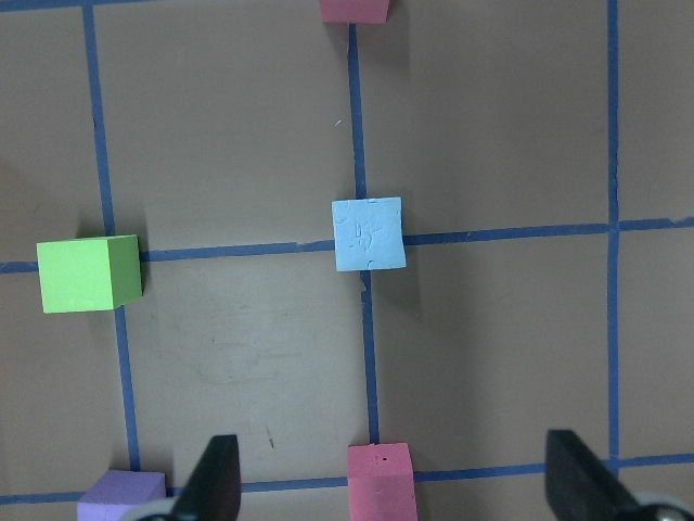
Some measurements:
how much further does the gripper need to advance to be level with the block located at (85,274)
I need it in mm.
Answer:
It's 265 mm.
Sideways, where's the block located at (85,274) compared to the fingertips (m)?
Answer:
0.237 m to the left, approximately.
